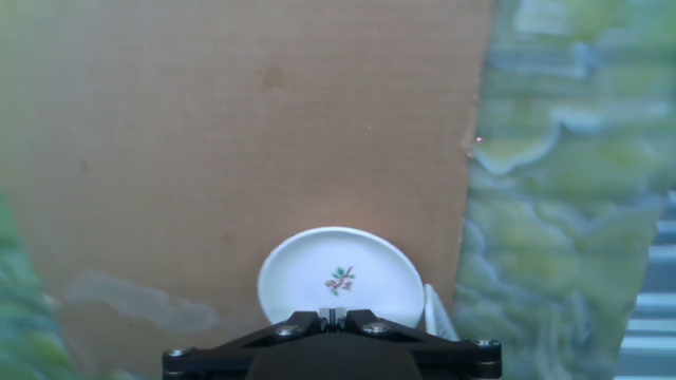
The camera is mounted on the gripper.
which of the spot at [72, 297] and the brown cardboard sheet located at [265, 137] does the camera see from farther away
the spot at [72, 297]

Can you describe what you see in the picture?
A white plate with a small red and green plant design sits on brown cardboard in front of my black gripper, with green and yellow patterned material at the sides.

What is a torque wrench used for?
It is used to tighten bolts or nuts to a specific torque.

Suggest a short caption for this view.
White plate near a black gripper

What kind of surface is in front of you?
A flat sheet of brown cardboard

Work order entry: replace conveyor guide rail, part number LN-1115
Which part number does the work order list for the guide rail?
The work order lists part number LN-1115.

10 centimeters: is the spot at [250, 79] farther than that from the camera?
yes

